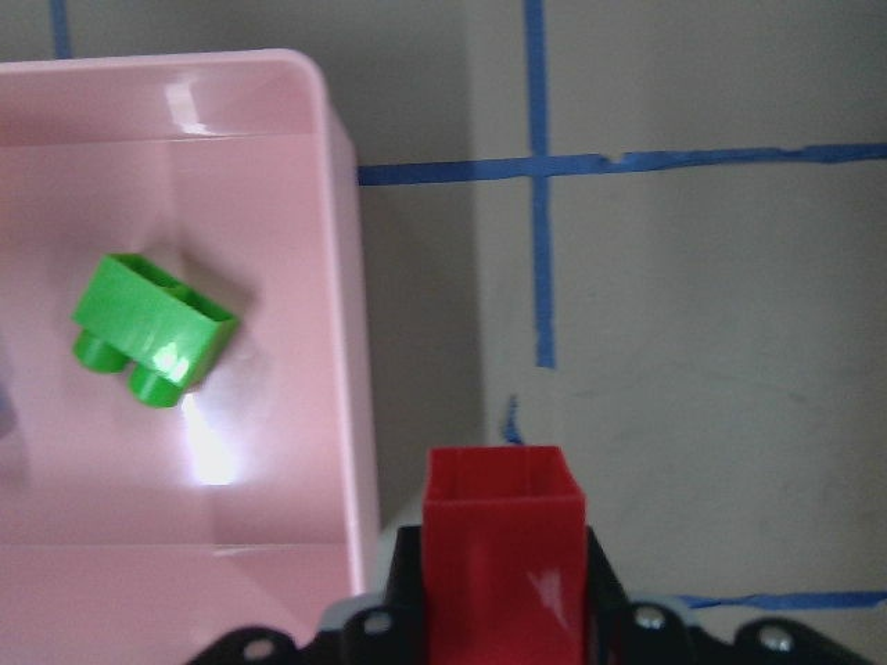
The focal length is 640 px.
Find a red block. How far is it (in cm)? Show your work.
Location: (503, 522)
Edges: (422, 555), (586, 555)
Size in pixels = 586 − 422 = 164 px
Physical size ≈ 3.2 cm
Distance = focal length × physical size / size in pixels = 640 × 3.2 / 164 = 12.5 cm
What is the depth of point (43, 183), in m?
0.333
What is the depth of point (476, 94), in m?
0.322
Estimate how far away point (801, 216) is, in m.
0.323
